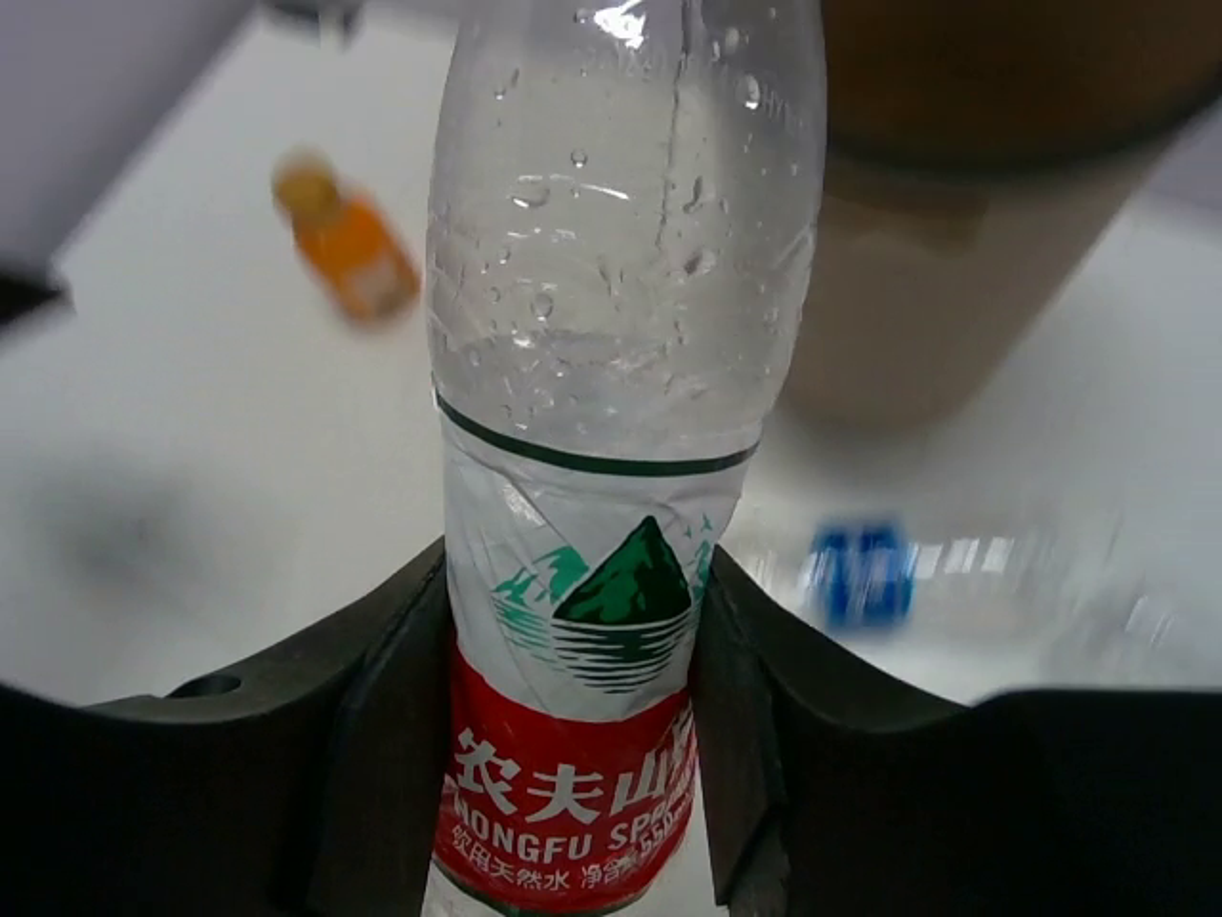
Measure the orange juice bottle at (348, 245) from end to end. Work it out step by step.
Real size ≈ 12.4 cm
Opposite edges: (289, 156), (393, 312)
Size in pixels = sqrt((393 - 289)^2 + (312 - 156)^2) = 187 px
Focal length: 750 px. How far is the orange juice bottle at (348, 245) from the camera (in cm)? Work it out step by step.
Distance from the camera = focal length * real size / size in pixels = 750 * 12.4 / 187 = 49.7 cm
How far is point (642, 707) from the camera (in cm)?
11.1
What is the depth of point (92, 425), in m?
0.563
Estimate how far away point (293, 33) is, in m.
0.682
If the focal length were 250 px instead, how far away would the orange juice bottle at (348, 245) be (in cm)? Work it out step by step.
Distance from the camera = focal length * real size / size in pixels = 250 * 12.4 / 187 = 16.6 cm
